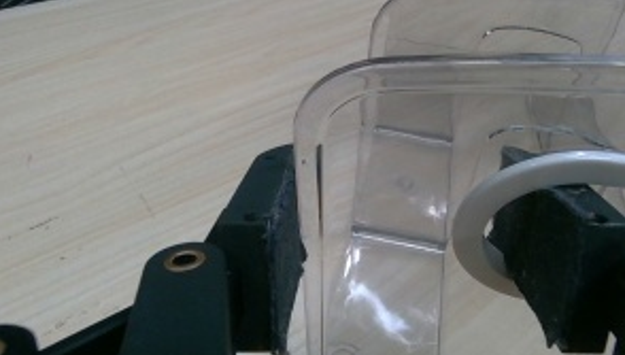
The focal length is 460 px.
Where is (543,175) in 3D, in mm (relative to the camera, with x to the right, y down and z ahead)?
(41, 0, 77)

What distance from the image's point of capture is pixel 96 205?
248 mm

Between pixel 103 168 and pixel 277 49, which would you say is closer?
pixel 103 168

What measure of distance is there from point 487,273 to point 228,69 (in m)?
0.279

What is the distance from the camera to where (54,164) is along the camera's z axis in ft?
0.883

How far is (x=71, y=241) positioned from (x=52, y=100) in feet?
0.410

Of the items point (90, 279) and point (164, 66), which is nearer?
point (90, 279)

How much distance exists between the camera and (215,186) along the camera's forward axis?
25.5cm

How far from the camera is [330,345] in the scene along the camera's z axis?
18.8 centimetres

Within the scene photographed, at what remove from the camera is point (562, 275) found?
72 millimetres

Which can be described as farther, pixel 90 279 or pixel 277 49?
pixel 277 49

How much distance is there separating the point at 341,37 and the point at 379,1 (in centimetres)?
7.8

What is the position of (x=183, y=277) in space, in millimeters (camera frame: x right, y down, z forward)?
(-18, 14, 68)

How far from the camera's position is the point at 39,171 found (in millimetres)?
266

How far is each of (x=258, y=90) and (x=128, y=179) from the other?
0.103 meters

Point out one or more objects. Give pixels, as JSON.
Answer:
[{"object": "clear end wall", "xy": [379, 213]}]

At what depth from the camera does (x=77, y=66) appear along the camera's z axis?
340 mm

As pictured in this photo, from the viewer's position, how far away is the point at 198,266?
0.070m
